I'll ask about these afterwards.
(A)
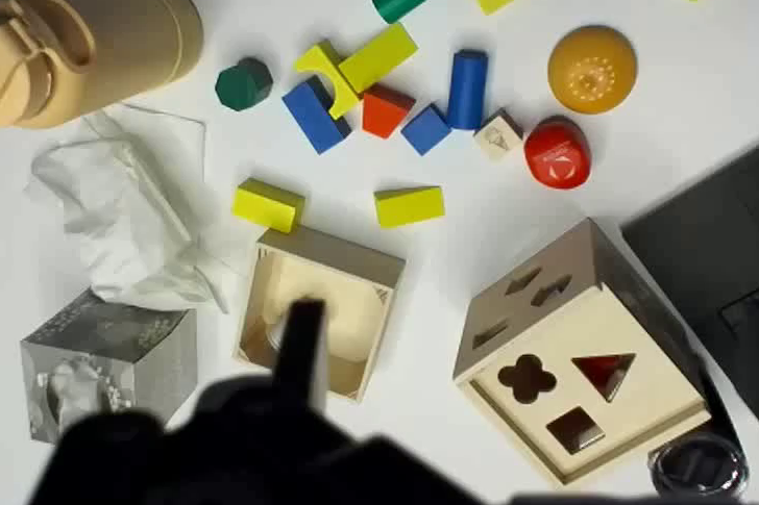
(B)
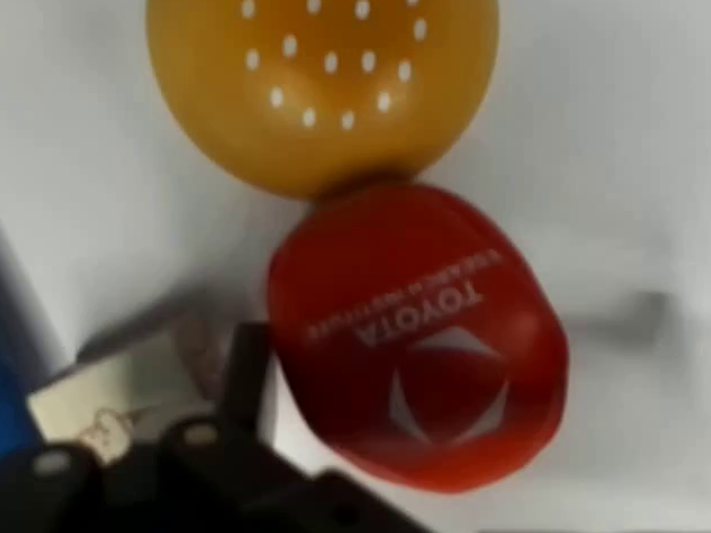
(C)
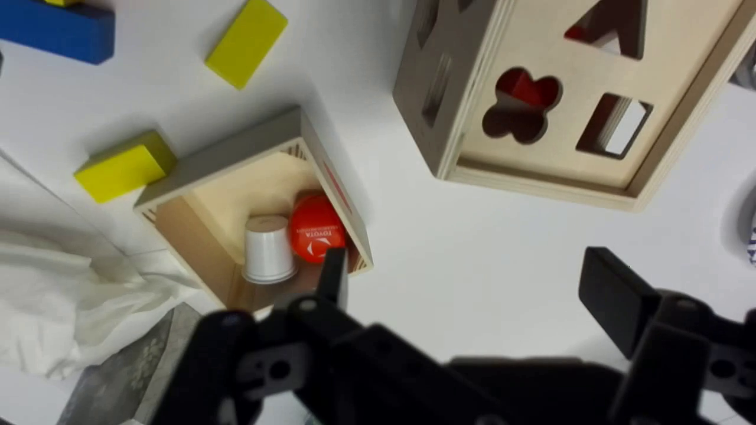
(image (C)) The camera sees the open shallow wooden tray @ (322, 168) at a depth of 318 millimetres.
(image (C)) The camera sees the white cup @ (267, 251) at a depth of 355 millimetres.
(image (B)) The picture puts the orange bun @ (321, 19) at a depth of 148 millimetres.
